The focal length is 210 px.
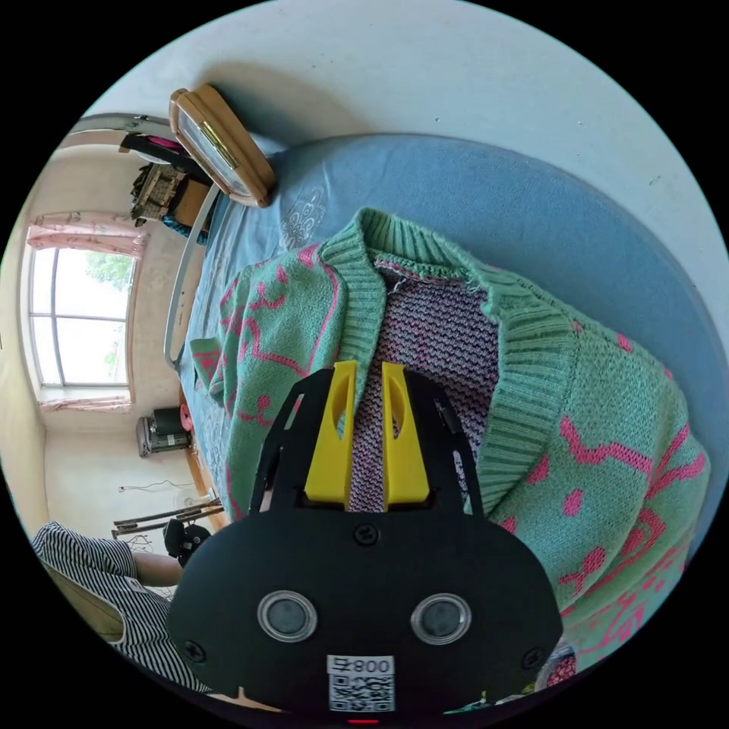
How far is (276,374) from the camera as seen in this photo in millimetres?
287

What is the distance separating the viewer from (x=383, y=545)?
0.140 ft

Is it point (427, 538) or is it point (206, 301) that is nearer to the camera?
point (427, 538)

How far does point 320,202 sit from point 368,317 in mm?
272

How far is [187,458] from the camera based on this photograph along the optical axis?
10.940ft

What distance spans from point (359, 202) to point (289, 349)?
0.239m

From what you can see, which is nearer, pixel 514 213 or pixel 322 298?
pixel 514 213

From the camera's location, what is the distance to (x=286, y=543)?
41 millimetres

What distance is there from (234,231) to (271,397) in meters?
0.629

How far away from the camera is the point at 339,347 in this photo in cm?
24.2

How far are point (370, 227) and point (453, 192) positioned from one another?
0.116 meters

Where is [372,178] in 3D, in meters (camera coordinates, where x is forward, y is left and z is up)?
(0.244, -0.007, 0.288)

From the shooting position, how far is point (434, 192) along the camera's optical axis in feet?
0.641

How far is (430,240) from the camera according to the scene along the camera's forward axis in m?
0.149

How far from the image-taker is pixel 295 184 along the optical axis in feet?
1.166

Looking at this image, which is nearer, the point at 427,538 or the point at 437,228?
the point at 427,538

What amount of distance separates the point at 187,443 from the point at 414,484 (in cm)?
527.1

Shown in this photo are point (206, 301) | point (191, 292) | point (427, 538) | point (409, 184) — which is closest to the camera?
point (427, 538)

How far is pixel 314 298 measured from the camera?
0.251m

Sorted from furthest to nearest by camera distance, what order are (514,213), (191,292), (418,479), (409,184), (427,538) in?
(191,292) > (409,184) > (514,213) > (418,479) > (427,538)

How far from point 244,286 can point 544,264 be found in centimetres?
45.6

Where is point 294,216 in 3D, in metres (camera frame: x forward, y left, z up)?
(0.347, 0.147, 0.307)

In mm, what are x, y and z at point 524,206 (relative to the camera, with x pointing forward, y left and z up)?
(142, -160, 167)
